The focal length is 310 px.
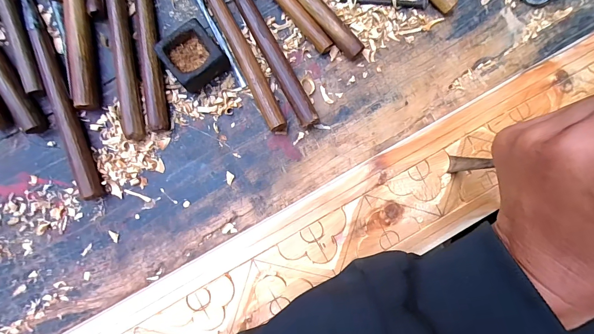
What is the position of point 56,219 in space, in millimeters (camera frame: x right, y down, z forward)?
(-223, 49, 289)

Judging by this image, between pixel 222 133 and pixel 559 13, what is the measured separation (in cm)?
36.9

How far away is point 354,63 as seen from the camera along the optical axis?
12.15 inches

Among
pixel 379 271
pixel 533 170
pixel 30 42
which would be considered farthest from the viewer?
pixel 30 42

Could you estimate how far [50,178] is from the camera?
289 millimetres

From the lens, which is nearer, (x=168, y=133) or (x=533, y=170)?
(x=533, y=170)

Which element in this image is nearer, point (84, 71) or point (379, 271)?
point (379, 271)

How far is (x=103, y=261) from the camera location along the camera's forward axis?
0.293 meters

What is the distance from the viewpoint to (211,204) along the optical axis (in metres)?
0.298

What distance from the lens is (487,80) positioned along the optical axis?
0.317 metres

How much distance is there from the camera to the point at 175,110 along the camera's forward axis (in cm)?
29.6

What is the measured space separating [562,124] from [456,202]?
0.152 m

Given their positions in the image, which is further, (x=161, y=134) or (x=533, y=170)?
(x=161, y=134)

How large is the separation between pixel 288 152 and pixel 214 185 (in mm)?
77

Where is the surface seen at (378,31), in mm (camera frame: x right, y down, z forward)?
(81, -134, 308)

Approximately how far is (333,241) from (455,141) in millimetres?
143

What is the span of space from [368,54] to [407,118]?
0.074 metres

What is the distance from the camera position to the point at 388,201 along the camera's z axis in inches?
10.99

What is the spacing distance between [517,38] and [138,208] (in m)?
0.415

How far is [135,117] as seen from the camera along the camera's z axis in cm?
28.1

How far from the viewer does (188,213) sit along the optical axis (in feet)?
0.973

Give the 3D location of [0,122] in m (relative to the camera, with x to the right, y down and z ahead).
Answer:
(-0.258, -0.039, 0.272)

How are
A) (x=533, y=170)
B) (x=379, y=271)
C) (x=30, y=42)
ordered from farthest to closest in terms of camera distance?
(x=30, y=42) → (x=379, y=271) → (x=533, y=170)
